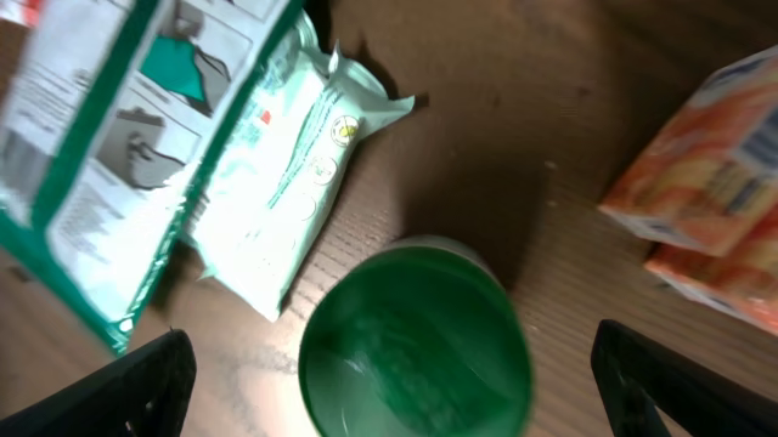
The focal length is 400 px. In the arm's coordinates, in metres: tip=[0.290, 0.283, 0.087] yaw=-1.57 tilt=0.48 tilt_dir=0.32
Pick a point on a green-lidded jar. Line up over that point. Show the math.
Green-lidded jar: at (415, 358)
Going straight down, the gripper lands at: (391, 346)
Error right in the picture ≈ 0.006 m
Error up in the picture ≈ -0.003 m
Picture right, in the arm's axes = (cos(yaw), sin(yaw)) = (cos(-1.57), sin(-1.57)) = (0.001, -1.000)
Picture up, in the arm's axes = (-sin(yaw), cos(yaw)) = (1.000, 0.001)
Move = error right * picture right + error up * picture up = 0.006 * (0.001, -1.000) + (-0.003) * (1.000, 0.001) = (-0.003, -0.006) m
New position = tip + move = (0.290, 0.283) + (-0.003, -0.006) = (0.287, 0.277) m
Length of the move = sqrt((-0.003)^2 + (-0.006)^2) = 0.007 m
Lined up already (within 0.02 m)? 0.007 < 0.02, so yes
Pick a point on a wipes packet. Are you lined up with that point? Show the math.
Wipes packet: at (320, 105)
Going straight down, the gripper lands at: (391, 346)
Error right in the picture ≈ -0.038 m
Error up in the picture ≈ 0.083 m
Picture right, in the arm's axes = (cos(yaw), sin(yaw)) = (cos(-1.57), sin(-1.57)) = (0.001, -1.000)
Picture up, in the arm's axes = (-sin(yaw), cos(yaw)) = (1.000, 0.001)
Move = error right * picture right + error up * picture up = -0.038 * (0.001, -1.000) + 0.083 * (1.000, 0.001) = (0.083, 0.038) m
New position = tip + move = (0.290, 0.283) + (0.083, 0.038) = (0.373, 0.321) m
Length of the move = sqrt(0.083^2 + 0.038^2) = 0.091 m
Lined up (within 0.02 m)? 0.091 >= 0.02, so no
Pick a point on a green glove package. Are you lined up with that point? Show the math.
Green glove package: at (139, 77)
Going straight down, the gripper lands at: (391, 346)
Error right in the picture ≈ -0.128 m
Error up in the picture ≈ 0.102 m
Picture right, in the arm's axes = (cos(yaw), sin(yaw)) = (cos(-1.57), sin(-1.57)) = (0.001, -1.000)
Picture up, in the arm's axes = (-sin(yaw), cos(yaw)) = (1.000, 0.001)
Move = error right * picture right + error up * picture up = -0.128 * (0.001, -1.000) + 0.102 * (1.000, 0.001) = (0.102, 0.128) m
New position = tip + move = (0.290, 0.283) + (0.102, 0.128) = (0.392, 0.411) m
Length of the move = sqrt(0.102^2 + 0.128^2) = 0.164 m
Lined up (within 0.02 m)? 0.164 >= 0.02, so no
